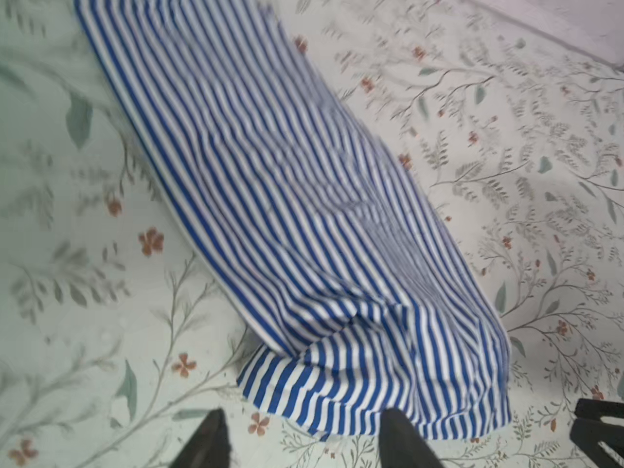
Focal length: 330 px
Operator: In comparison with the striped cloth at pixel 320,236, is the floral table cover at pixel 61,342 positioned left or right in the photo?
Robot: left
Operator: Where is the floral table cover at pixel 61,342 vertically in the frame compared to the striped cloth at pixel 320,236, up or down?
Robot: down
